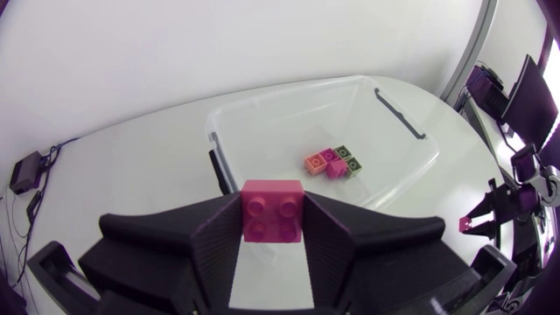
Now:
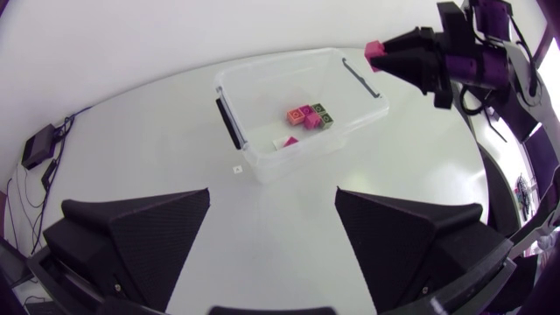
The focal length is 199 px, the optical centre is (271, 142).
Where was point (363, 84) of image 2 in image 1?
[402, 121]
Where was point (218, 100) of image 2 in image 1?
[211, 151]
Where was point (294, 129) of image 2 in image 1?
[313, 178]
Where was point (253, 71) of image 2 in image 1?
[261, 108]
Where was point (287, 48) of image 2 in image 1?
[299, 77]
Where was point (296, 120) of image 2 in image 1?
[316, 169]
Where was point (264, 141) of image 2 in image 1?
hidden
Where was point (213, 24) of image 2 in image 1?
[211, 48]
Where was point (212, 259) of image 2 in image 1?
out of view
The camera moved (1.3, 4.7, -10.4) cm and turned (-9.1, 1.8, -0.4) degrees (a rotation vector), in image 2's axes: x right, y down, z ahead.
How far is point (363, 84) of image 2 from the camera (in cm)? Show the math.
Same point in image 1: (402, 121)
Lens distortion: too large to triangulate
Depth by eye ≈ 37.1 cm
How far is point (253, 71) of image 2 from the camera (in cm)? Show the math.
Same point in image 1: (261, 108)
Lens distortion: small
Corrected for the turn = (261, 108) rotated by (9.1, -1.8, 0.4) degrees = (255, 74)
Shift in y = 74 - 71 = 3 px, too small to triangulate
Depth by eye ≈ 34.7 cm
